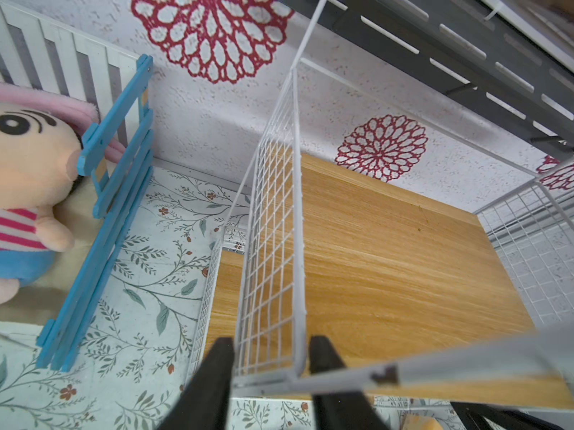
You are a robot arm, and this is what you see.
Range to point 54,180? [cm] A rough figure will do. Just the number. 23
Which would the camera see as farther away: point 215,16 or point 476,129? point 476,129
For this image, determine the depth of point 53,33. [cm] A rough figure will do. Just the number. 24
Can you tell how far point 91,192 is from the camera? [cm] A rough figure will do. Just the number. 28
How far into the scene is point 131,340, counting from the camera? [cm] A rough figure will do. Just the number. 31
What is the distance between the camera and point 364,234? [cm] A rough figure will do. Just the number. 21
